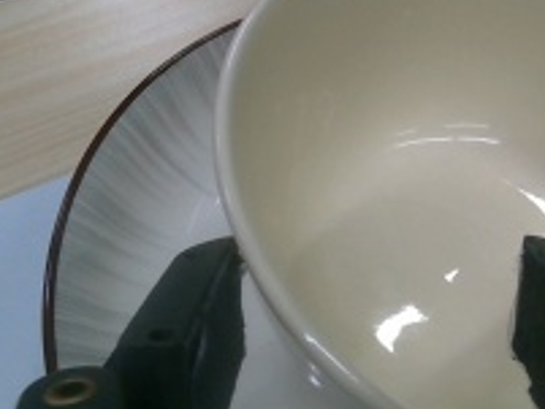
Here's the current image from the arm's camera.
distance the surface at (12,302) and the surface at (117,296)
About 3.5 centimeters, straight-line.

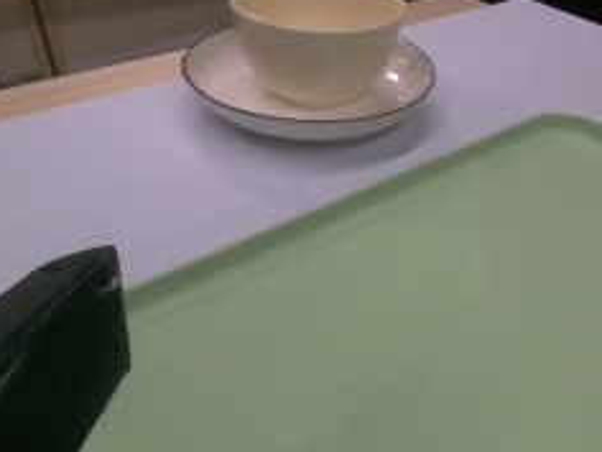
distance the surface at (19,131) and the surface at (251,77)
About 16.8 centimeters, straight-line.

